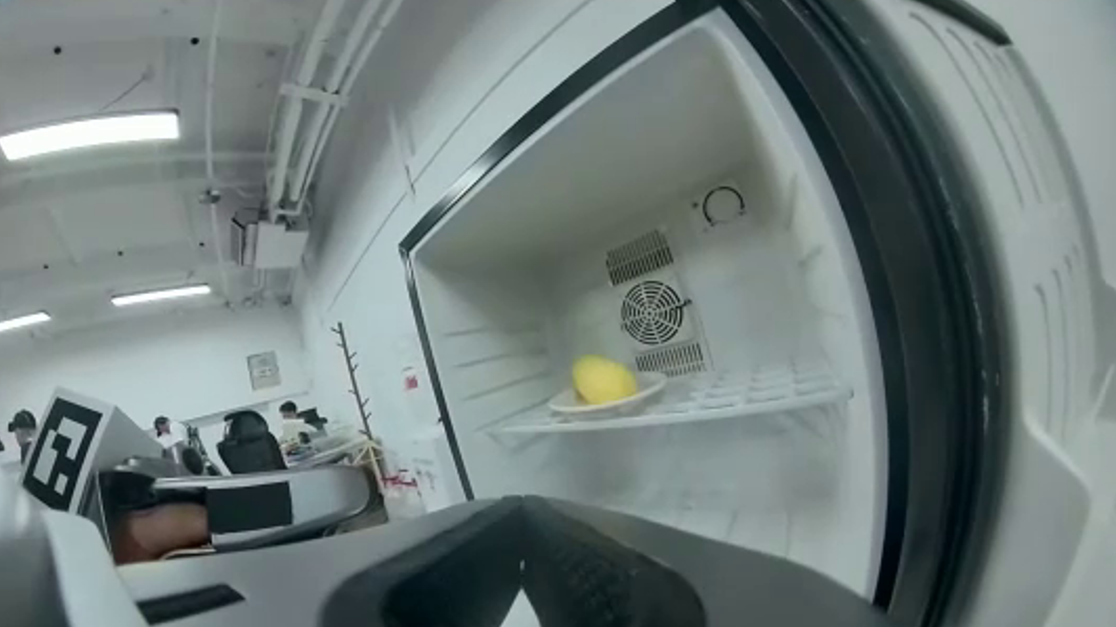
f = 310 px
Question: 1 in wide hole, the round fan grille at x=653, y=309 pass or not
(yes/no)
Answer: no

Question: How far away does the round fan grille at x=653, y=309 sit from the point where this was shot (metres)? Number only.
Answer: 0.378

